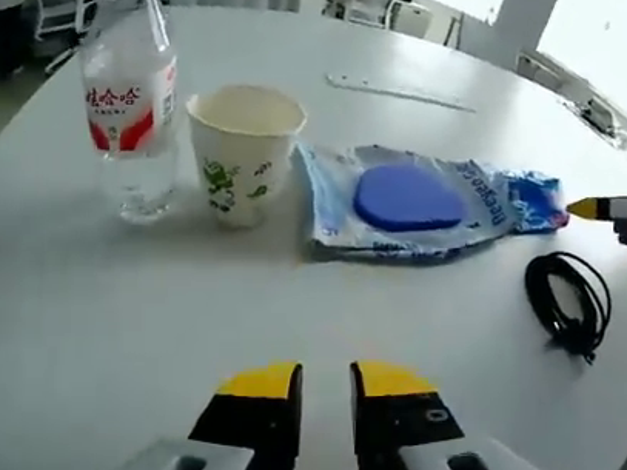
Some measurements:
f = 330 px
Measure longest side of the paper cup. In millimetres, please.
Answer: 93 mm
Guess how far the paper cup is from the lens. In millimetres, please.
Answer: 212 mm
